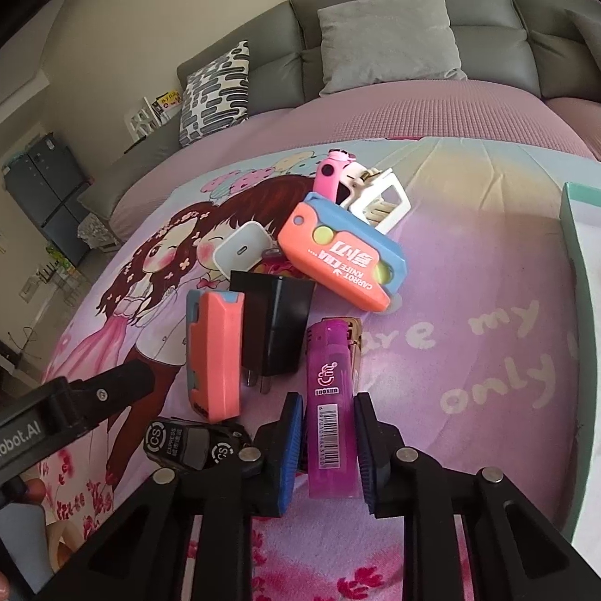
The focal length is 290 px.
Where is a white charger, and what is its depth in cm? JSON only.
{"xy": [242, 247], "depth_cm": 18.5}
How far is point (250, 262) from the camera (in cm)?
18.8
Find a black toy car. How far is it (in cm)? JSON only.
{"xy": [193, 444], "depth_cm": 12.3}
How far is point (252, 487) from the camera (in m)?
0.07
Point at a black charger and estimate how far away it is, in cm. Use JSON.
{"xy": [272, 333], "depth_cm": 13.5}
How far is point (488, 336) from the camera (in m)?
0.13
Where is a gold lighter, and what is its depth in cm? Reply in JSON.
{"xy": [356, 333], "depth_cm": 14.0}
